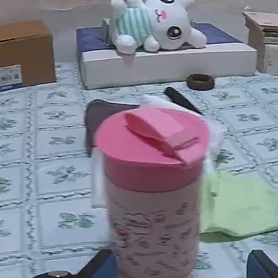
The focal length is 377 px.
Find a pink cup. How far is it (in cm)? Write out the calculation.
Pixel: (152, 194)
Edges: (101, 190), (200, 200)
Apparent size = √((200 - 101)² + (200 - 190)²) = 100 px
Actual size ≈ 8.0 cm
Depth = focal length × actual size / apparent size = 377 × 8.0 / 100 = 30.2 cm
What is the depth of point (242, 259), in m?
0.360
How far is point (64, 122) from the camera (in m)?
0.568
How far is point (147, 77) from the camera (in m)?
0.704
